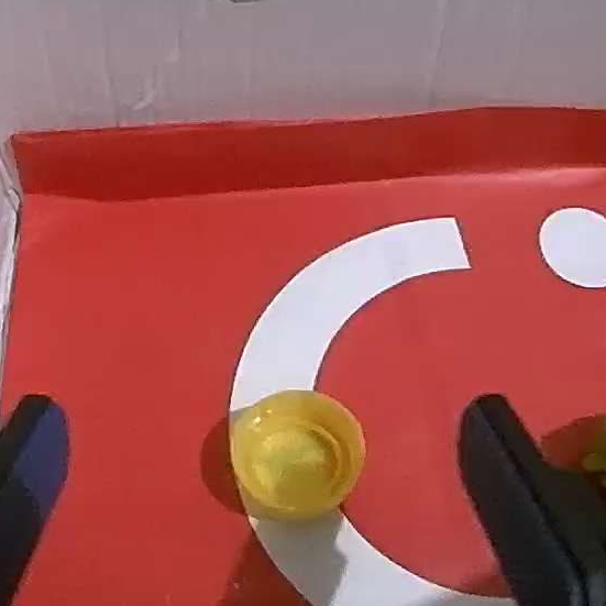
<question>Horizontal direction for moving the cardboard box @ [123, 54] to the yellow bottle cap @ [294, 441]? (left/right)</question>
<answer>Right</answer>
<question>In screen terms, is the cardboard box @ [123, 54] up or down from the yellow bottle cap @ [294, 441]?</question>
<answer>Up</answer>
<question>if the fingers only open to 2 inches, is the yellow bottle cap @ [294, 441] narrow enough for them? (Y/N)</question>
<answer>Y</answer>
